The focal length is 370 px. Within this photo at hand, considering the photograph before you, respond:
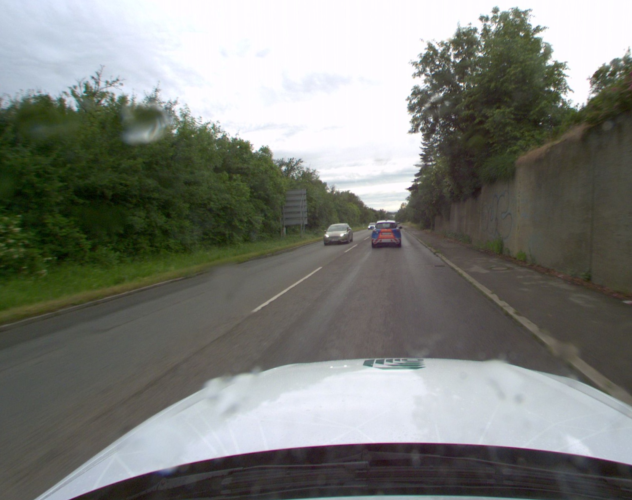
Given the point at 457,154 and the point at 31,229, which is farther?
the point at 457,154

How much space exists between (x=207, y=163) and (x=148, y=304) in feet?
54.3

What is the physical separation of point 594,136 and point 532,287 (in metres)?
3.37

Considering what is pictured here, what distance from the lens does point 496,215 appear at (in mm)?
13557

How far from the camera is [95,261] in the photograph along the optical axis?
51.1 ft

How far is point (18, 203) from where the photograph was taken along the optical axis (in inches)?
542

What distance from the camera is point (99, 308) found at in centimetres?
862

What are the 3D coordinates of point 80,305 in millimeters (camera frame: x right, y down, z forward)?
(-4827, 1105, 9164)

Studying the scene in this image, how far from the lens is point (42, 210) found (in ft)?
46.8

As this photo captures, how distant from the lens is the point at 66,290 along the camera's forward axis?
1142 cm

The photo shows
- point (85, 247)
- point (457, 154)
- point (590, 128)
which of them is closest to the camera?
point (590, 128)

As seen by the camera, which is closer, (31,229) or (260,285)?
(260,285)

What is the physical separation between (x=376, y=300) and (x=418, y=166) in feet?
147

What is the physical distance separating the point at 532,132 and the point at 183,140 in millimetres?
15813

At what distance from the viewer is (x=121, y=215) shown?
54.4 feet

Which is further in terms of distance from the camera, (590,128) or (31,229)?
(31,229)

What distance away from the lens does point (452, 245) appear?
19.0 metres

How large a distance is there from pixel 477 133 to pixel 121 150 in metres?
15.5

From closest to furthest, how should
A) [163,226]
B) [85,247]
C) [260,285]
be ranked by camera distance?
1. [260,285]
2. [85,247]
3. [163,226]

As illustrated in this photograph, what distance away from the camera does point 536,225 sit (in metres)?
9.56

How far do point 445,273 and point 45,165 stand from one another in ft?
42.8

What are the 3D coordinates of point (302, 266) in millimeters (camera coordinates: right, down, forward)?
(-340, 529, 13392)

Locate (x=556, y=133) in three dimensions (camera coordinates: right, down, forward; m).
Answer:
(7.74, -3.65, 10.37)
